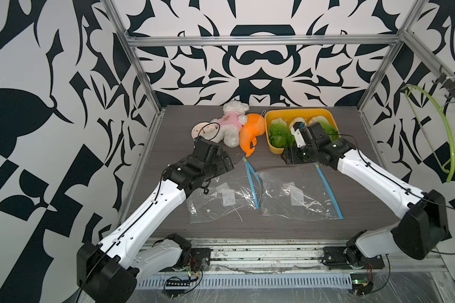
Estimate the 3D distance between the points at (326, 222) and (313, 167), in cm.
24.4
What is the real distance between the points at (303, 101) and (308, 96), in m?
0.05
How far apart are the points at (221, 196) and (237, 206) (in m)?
0.08
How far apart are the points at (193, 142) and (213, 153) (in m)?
0.50
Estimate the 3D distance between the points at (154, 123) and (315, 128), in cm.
94.2
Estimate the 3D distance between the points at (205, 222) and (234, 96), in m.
0.68
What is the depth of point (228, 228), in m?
0.83
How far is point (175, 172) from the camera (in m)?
0.53
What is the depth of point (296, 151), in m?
0.74
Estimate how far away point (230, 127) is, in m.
1.02
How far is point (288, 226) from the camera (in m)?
0.83
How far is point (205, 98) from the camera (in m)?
1.23
